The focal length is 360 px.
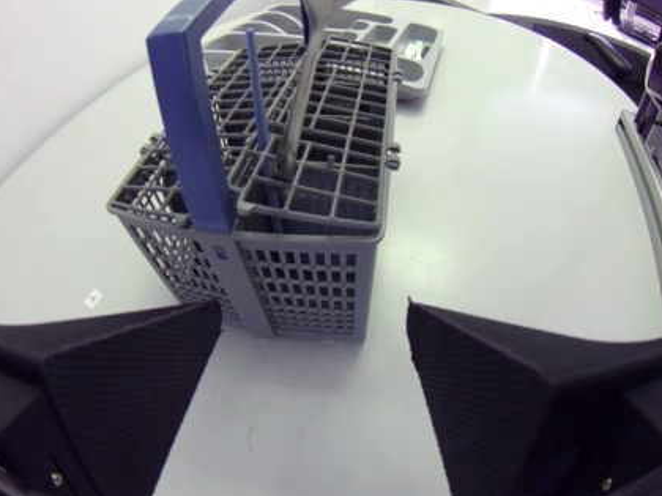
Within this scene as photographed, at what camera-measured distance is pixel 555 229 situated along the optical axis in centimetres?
29.7

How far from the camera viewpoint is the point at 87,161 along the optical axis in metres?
0.40

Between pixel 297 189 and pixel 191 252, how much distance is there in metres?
0.07

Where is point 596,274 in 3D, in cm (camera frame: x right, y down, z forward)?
(24.2, 3.0, 26.1)

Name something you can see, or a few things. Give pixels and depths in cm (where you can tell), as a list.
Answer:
- silver utensil (308,68)
- blue handle (193,111): 11.1 cm

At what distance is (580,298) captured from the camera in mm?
250

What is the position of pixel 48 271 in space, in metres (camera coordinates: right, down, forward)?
(-0.293, 0.032, 0.286)

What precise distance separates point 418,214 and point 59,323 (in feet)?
0.97

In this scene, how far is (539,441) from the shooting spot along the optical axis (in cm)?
3.8

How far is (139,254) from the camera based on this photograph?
299mm

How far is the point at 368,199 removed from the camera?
167mm

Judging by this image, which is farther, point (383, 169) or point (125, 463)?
point (383, 169)

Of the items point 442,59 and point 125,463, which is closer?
point 125,463

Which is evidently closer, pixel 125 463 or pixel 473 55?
pixel 125 463

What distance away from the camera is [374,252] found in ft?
0.52

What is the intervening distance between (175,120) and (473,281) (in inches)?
9.50

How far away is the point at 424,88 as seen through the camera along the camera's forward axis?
40.5cm

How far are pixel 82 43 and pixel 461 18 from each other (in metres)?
0.86
